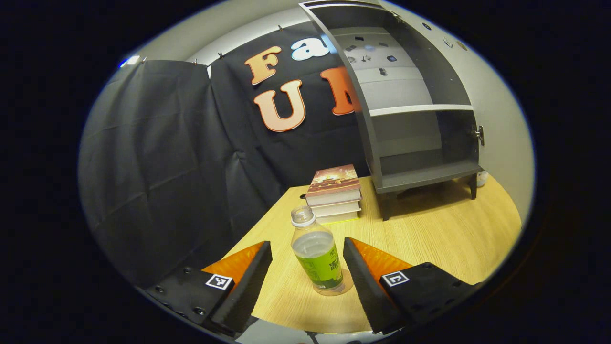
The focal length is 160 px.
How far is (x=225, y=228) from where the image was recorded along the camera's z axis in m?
0.713

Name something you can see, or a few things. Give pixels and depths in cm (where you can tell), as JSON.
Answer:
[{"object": "coaster", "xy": [344, 288]}, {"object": "bottle", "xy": [318, 255], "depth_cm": 16.2}]

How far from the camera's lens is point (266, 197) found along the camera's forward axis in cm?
99.2

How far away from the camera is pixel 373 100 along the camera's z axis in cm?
51.5

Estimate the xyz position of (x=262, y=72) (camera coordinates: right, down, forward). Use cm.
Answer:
(-25.8, -71.5, 71.7)

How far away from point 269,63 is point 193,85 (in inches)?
21.64

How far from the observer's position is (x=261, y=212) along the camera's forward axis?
0.972 metres

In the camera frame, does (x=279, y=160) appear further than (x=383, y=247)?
Yes

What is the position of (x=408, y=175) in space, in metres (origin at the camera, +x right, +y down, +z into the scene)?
(0.293, 0.002, 0.360)

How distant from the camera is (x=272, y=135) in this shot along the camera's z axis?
873 mm

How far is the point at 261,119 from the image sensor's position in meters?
0.852

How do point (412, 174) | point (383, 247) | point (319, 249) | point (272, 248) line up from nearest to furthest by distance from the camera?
1. point (319, 249)
2. point (383, 247)
3. point (412, 174)
4. point (272, 248)

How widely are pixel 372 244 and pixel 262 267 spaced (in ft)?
1.075

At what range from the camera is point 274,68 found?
0.687 metres

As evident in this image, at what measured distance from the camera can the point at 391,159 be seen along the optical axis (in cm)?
50.8

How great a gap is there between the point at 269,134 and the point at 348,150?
1.562ft

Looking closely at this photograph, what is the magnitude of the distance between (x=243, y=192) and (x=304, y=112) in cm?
64.3

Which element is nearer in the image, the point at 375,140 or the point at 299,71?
the point at 375,140
